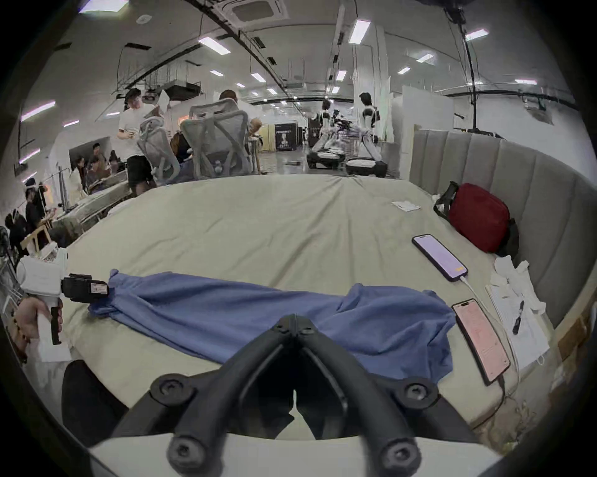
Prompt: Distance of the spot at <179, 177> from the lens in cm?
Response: About 150 cm.

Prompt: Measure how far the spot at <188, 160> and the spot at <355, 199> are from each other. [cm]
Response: About 174 cm.

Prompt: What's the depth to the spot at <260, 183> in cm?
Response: About 85 cm.

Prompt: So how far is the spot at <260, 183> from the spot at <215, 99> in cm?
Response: About 659 cm.

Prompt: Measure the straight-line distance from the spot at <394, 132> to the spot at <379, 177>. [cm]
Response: About 107 cm.

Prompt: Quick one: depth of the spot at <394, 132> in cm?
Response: About 259 cm.

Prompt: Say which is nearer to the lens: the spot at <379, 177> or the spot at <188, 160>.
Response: The spot at <188, 160>.

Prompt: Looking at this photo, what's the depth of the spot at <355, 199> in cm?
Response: About 63 cm.

